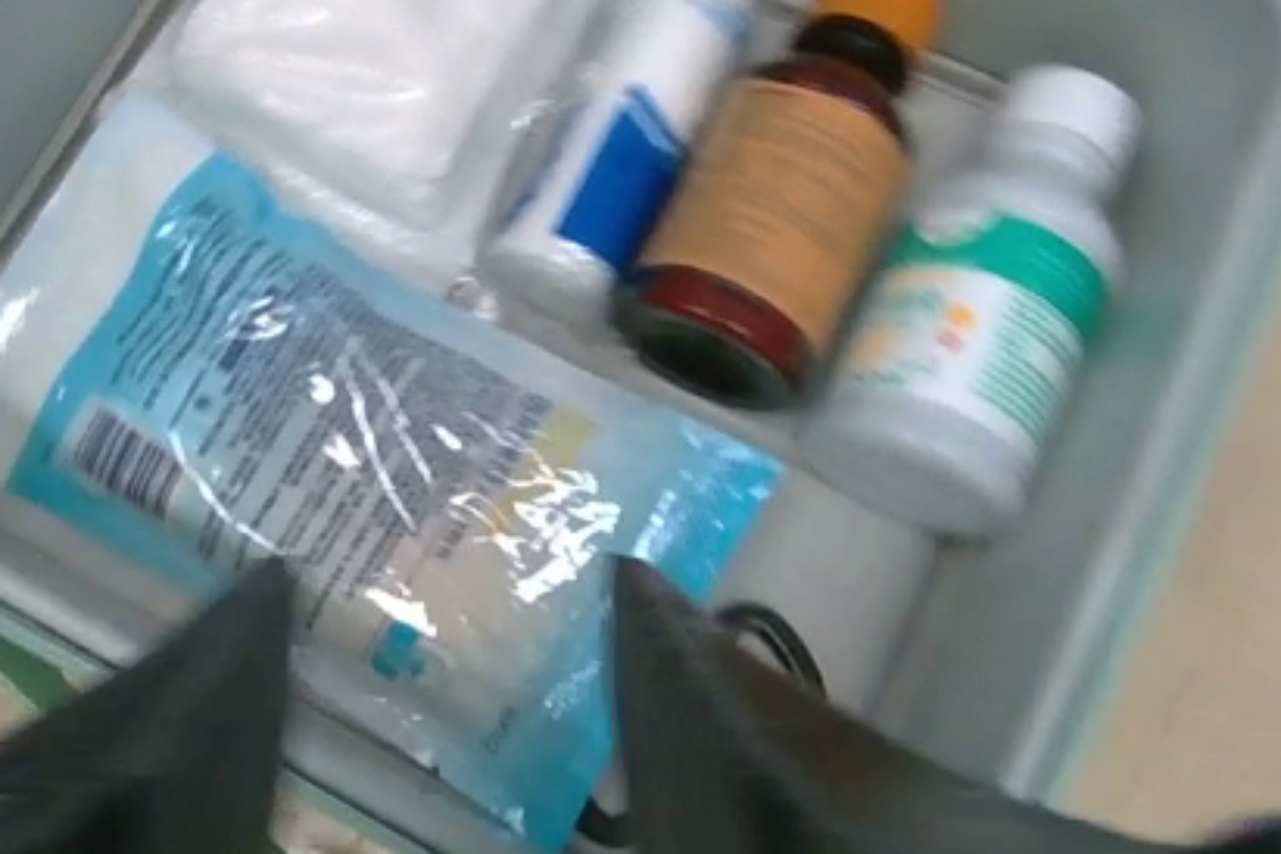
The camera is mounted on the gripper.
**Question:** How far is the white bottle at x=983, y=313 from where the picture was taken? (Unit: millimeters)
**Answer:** 241mm from the camera.

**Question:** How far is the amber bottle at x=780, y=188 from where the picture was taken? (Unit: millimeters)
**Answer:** 251mm from the camera.

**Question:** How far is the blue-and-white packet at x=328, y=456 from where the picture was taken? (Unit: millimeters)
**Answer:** 266mm from the camera.

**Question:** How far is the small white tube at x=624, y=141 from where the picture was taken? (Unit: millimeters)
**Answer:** 271mm from the camera.

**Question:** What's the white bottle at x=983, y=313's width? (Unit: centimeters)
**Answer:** Maybe 4.2cm.

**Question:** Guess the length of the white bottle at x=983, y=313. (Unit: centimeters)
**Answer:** That's around 10.5cm.

